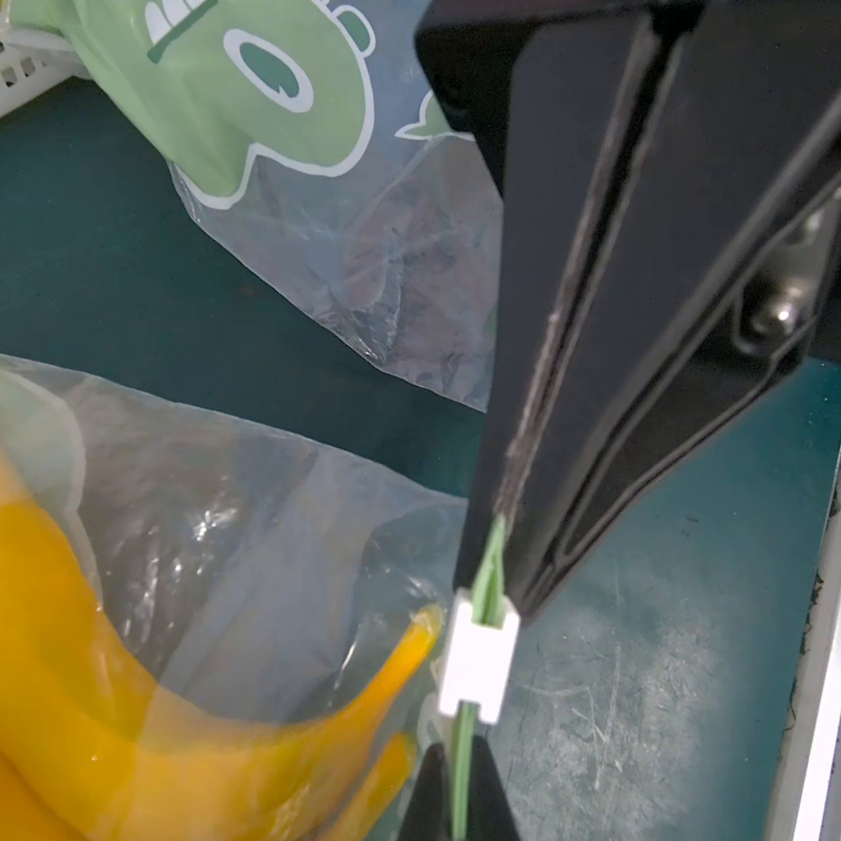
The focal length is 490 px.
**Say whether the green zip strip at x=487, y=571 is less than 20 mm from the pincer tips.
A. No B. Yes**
A.

